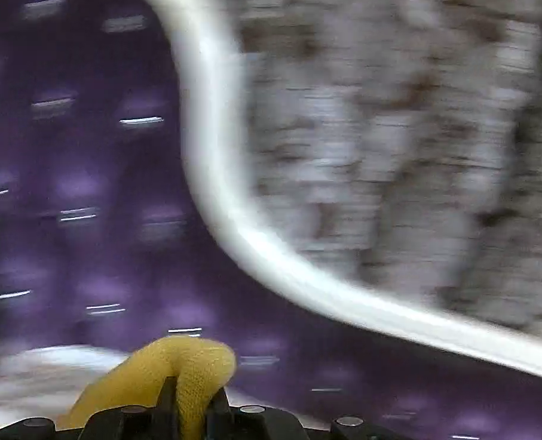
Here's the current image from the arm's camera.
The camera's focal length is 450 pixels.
How much distance lies between the surface at (327,67) and the surface at (178,278), point to point? Answer: 298mm
how about the surface at (8,260), is it farther than 200mm from the camera
Return a boolean. Answer: True
Compute the depth of the surface at (315,141) in camera coordinates. Answer: 511mm
What's the z-distance of the surface at (178,278) from the camera? Answer: 506mm
depth of the surface at (515,209) Answer: 512mm
Give me the depth of the surface at (327,67). Answer: 482mm
Based on this photo, what's the distance between the surface at (131,189) and the surface at (315,141)? Answer: 218mm
Less than 300mm between the lens and the surface at (339,385)? Return a boolean. Answer: False
